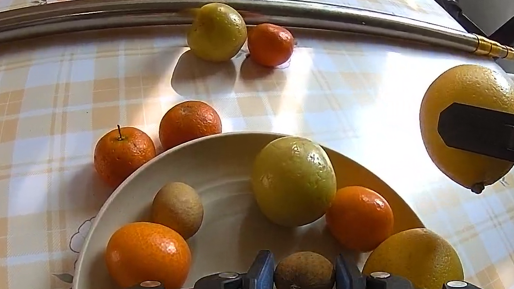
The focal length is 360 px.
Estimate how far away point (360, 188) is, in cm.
19.8
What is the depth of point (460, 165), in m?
0.143
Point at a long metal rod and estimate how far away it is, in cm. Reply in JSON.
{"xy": [309, 13], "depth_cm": 31.9}
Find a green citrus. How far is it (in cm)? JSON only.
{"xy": [216, 32], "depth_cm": 24.0}
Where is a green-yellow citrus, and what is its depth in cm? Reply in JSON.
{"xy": [293, 180], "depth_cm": 17.6}
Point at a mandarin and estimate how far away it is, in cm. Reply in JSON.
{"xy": [270, 43], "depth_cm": 26.6}
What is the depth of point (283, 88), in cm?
27.6
